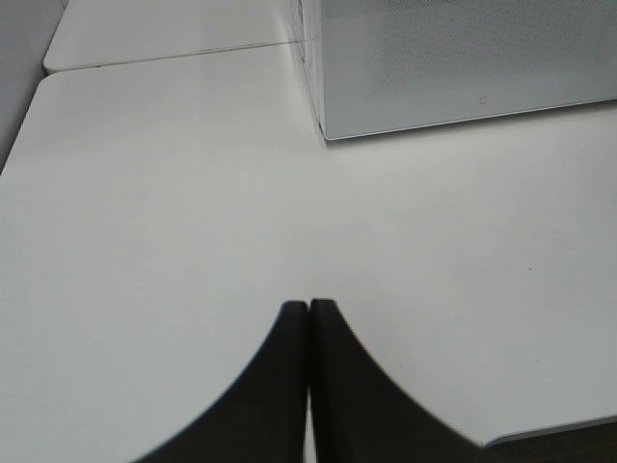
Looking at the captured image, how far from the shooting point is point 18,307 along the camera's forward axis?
0.411 meters

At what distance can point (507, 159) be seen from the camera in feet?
1.612

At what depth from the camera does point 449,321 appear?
37.5cm

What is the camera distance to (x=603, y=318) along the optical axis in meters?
0.368

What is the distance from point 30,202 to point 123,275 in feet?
0.518

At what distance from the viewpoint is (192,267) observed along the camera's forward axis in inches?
16.77

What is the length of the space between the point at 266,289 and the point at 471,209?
0.206 m

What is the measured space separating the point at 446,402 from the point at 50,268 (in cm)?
35.6

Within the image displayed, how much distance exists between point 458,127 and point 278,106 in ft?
0.700

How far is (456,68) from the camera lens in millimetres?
462

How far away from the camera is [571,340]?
0.358m

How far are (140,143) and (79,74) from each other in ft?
0.654

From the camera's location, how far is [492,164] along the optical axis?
0.487 metres

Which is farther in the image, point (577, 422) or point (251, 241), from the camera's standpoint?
point (251, 241)

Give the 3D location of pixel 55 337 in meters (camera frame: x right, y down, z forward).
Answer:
(-0.203, 0.102, 0.389)

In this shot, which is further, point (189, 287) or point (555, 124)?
point (555, 124)

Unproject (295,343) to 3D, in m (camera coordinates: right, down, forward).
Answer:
(-0.002, 0.026, 0.093)

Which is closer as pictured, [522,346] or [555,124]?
[522,346]

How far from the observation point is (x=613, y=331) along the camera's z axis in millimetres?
361

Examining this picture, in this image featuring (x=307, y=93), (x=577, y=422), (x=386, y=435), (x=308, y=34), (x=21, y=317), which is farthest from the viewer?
(x=307, y=93)

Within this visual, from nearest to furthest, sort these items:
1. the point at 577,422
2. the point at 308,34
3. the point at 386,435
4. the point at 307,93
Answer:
the point at 386,435, the point at 577,422, the point at 308,34, the point at 307,93

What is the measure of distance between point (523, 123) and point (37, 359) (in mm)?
519

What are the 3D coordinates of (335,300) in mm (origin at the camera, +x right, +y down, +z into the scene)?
(24, 74, 393)
